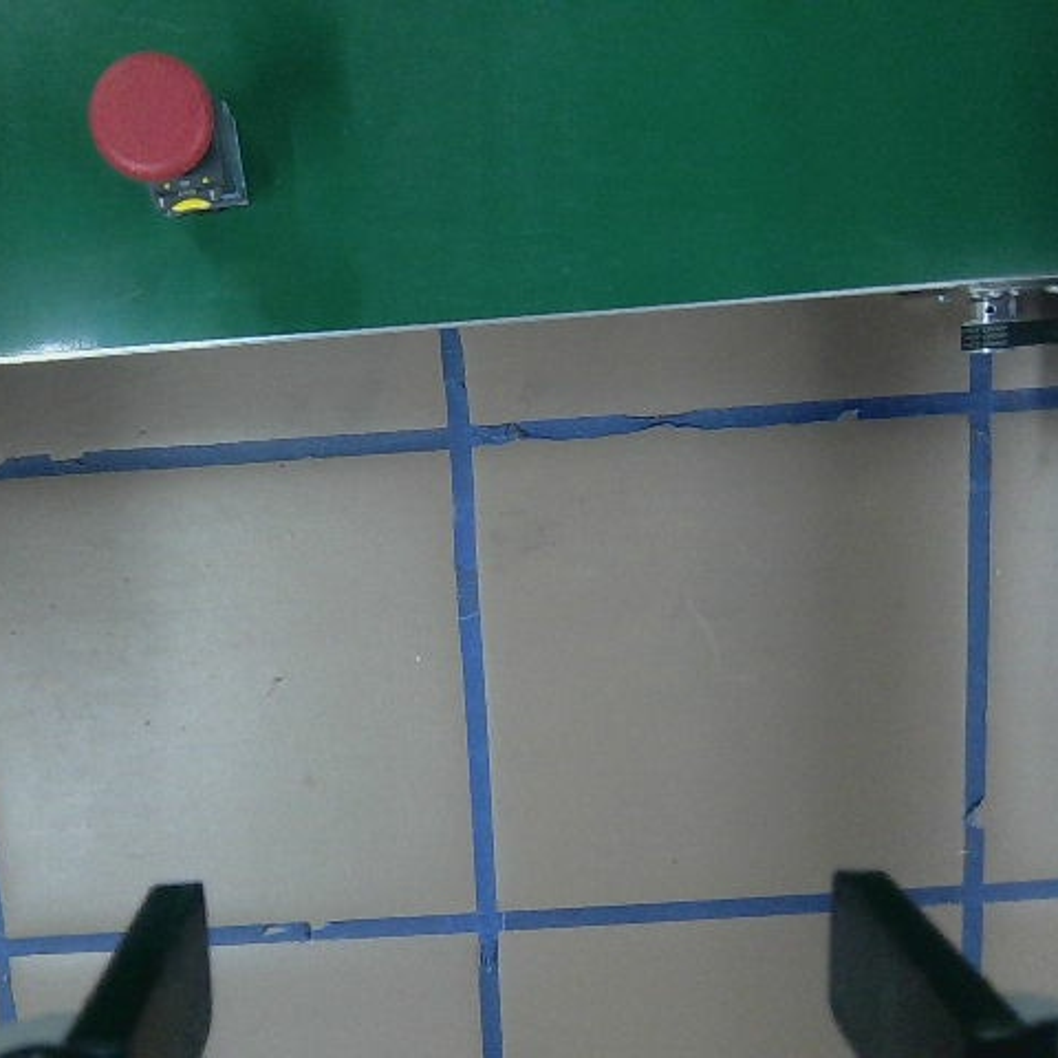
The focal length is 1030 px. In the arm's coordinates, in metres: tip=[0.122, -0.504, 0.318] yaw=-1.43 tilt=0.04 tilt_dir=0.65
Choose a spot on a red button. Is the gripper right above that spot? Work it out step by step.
Red button: pixel (150, 104)
Where the gripper would land: (477, 596)
Gap right in the image ~ -0.105 m
Gap up in the image ~ 0.181 m
Image right, in the arm's axes = (cos(yaw), sin(yaw)) = (cos(-1.43), sin(-1.43)) = (0.140, -0.990)
Image up, in the arm's axes = (-sin(yaw), cos(yaw)) = (0.990, 0.140)
Move = gap right * image right + gap up * image up = -0.105 * (0.140, -0.990) + 0.181 * (0.990, 0.140) = (0.164, 0.129) m
Target = tip + move = (0.122, -0.504) + (0.164, 0.129) = (0.286, -0.375) m
Length of the move = sqrt(0.164**2 + 0.129**2) = 0.209 m
Lined up (within 0.02 m)? 0.209 >= 0.02, so no
